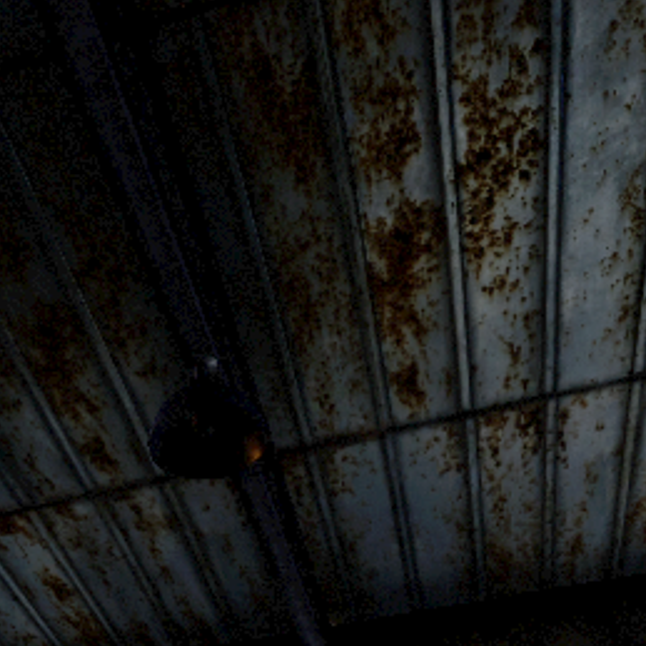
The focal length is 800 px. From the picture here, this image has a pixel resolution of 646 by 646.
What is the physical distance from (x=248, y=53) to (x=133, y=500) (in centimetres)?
298

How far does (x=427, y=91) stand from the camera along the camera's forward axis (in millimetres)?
3760

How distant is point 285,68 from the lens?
356 centimetres

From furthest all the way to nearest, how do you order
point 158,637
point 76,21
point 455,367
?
point 158,637
point 455,367
point 76,21

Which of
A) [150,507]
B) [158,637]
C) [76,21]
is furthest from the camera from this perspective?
[158,637]

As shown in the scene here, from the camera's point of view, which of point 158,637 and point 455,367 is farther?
point 158,637

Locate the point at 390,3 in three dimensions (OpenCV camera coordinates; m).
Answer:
(0.23, -1.28, 3.49)

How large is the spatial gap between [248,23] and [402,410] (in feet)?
8.15

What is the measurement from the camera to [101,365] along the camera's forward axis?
14.3 feet

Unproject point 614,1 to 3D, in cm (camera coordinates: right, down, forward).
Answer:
(112, -128, 369)

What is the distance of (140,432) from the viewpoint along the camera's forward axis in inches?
187

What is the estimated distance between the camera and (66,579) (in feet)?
18.2

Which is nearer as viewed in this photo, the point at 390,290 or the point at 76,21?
the point at 76,21

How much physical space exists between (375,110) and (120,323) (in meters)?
1.66

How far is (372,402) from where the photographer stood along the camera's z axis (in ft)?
16.1

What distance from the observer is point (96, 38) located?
2110 mm

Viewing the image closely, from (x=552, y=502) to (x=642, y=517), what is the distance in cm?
70

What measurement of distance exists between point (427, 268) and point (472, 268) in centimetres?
23

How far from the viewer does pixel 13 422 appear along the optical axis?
14.8 feet

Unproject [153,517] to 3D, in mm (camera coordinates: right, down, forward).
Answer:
(-1174, 1336, 5249)

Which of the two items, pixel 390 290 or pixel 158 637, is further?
pixel 158 637

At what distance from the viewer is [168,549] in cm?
549

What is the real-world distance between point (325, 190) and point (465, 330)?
1234 millimetres
